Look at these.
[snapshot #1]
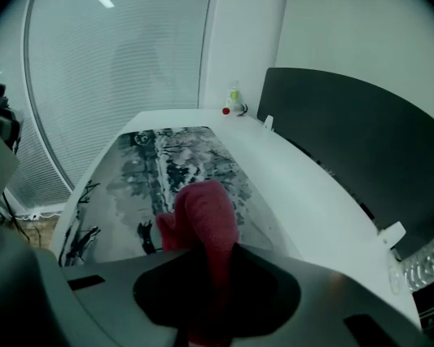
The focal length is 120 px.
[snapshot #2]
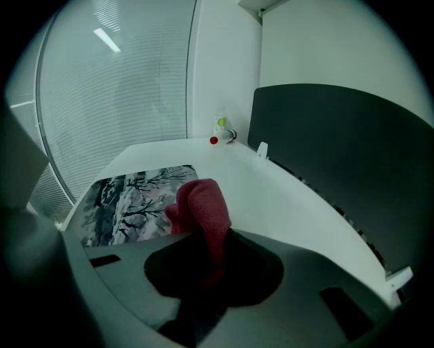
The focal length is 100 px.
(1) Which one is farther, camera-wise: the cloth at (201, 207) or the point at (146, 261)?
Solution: the cloth at (201, 207)
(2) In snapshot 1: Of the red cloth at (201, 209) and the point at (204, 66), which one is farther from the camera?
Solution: the point at (204, 66)
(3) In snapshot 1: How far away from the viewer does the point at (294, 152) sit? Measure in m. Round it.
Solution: approximately 0.35 metres
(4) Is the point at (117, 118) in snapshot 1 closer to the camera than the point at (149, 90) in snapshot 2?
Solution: no
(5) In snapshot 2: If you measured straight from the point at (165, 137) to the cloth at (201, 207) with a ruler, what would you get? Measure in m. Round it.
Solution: approximately 0.61 metres
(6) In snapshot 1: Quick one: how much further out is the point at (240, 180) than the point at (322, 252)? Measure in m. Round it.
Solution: approximately 0.10 metres
